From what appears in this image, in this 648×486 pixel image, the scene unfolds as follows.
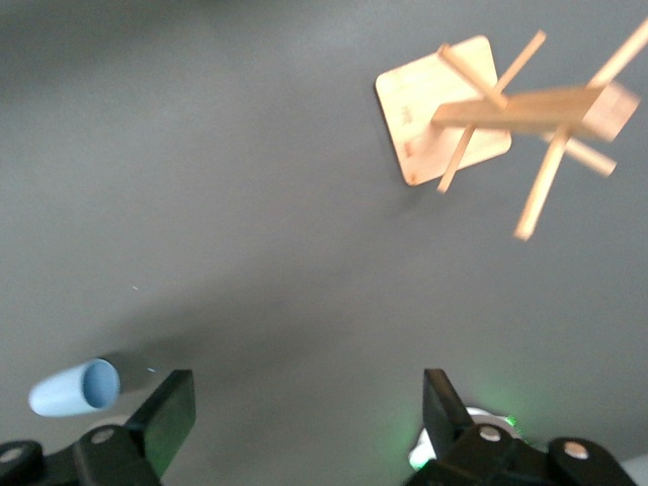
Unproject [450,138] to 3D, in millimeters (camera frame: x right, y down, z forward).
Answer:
(176, -152, 558)

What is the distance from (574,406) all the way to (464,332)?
0.27 metres

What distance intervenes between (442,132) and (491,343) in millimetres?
369

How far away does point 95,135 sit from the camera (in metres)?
0.55

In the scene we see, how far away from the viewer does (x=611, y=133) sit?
239 mm

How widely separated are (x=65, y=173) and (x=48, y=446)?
0.51 m

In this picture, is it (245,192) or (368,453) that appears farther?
(368,453)

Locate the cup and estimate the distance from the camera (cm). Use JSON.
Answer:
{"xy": [76, 388], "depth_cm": 57.4}

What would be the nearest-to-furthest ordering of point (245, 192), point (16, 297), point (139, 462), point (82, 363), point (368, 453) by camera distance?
point (139, 462), point (245, 192), point (16, 297), point (82, 363), point (368, 453)

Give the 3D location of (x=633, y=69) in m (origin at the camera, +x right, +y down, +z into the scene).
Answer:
(0.431, -0.247, 0.547)

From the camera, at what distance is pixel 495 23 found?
52.4cm

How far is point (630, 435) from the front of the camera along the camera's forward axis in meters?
0.74

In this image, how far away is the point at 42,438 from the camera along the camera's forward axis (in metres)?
0.70

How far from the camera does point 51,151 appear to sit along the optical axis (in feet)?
1.82

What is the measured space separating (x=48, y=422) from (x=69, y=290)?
27.0cm

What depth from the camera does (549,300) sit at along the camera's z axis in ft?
2.13

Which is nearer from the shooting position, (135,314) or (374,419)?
(135,314)

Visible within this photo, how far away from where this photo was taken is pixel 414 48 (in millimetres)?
530

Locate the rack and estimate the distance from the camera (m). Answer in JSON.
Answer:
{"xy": [475, 111], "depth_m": 0.402}
